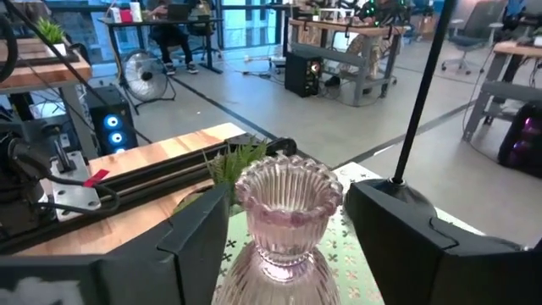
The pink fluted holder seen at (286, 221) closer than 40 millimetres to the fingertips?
yep
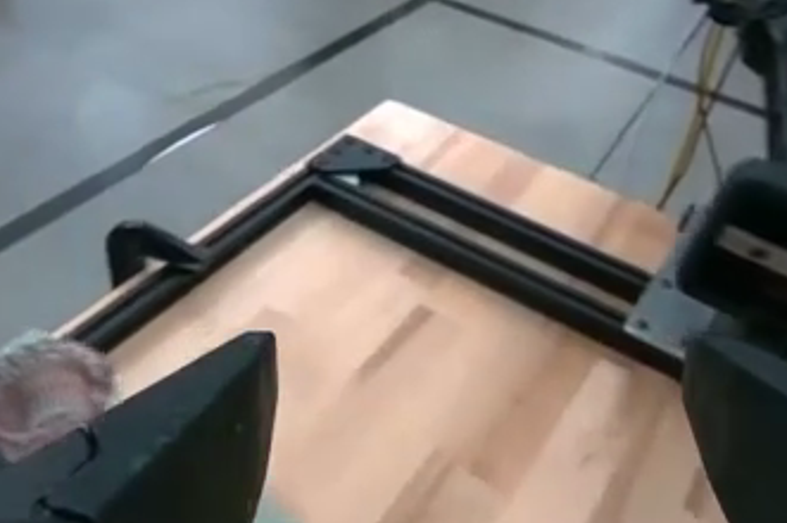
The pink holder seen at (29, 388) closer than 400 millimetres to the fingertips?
yep
